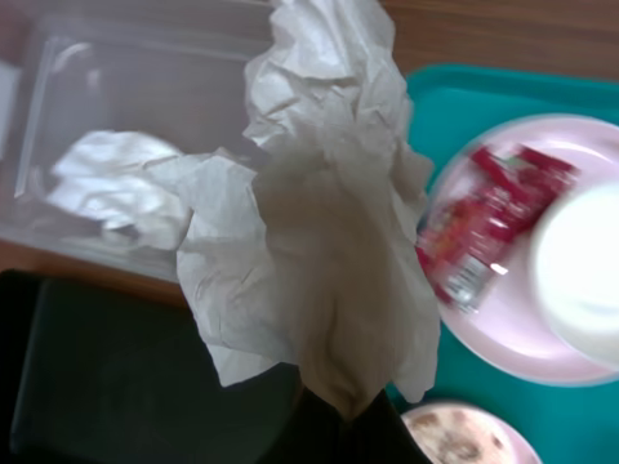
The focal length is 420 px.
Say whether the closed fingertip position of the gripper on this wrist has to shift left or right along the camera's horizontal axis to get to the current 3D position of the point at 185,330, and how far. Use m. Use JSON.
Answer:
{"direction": "left", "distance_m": 0.112}

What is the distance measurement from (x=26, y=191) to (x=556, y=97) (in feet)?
1.501

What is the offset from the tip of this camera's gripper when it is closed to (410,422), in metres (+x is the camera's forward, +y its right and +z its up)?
(0.206, 0.067, -0.106)

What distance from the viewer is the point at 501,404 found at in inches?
11.82

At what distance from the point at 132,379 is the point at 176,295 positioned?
8.4 centimetres

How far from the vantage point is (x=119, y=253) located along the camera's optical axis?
378mm

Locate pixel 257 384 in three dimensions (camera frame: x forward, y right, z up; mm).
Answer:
(347, -42, -125)

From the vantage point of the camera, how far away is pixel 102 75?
15.37 inches

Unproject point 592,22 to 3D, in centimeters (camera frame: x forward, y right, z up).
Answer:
(29.4, 21.2, 15.7)

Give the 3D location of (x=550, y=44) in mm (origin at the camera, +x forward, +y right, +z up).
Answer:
(301, 182, 142)

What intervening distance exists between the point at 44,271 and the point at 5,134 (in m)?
0.123

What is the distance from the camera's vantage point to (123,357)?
37.8cm

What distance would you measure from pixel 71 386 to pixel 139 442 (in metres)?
0.082

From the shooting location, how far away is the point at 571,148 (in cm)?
28.4

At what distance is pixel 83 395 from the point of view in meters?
0.387

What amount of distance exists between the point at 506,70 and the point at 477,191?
0.319 feet

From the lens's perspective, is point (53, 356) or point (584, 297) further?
point (53, 356)

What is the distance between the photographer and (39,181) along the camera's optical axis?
402mm

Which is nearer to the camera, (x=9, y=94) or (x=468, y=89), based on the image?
(x=468, y=89)

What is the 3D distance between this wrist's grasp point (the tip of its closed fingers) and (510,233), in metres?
0.232

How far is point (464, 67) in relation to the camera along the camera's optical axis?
302 mm

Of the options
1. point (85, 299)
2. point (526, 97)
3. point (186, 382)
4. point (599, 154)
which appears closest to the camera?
point (599, 154)

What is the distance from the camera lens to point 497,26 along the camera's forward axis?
31.1cm

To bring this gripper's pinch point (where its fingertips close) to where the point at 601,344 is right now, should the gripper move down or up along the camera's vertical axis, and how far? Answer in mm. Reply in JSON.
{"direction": "down", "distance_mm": 41}

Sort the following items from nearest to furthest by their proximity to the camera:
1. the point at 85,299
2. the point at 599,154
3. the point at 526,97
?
1. the point at 599,154
2. the point at 526,97
3. the point at 85,299

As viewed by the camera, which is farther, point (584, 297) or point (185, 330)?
point (185, 330)

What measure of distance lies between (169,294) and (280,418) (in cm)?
14.0
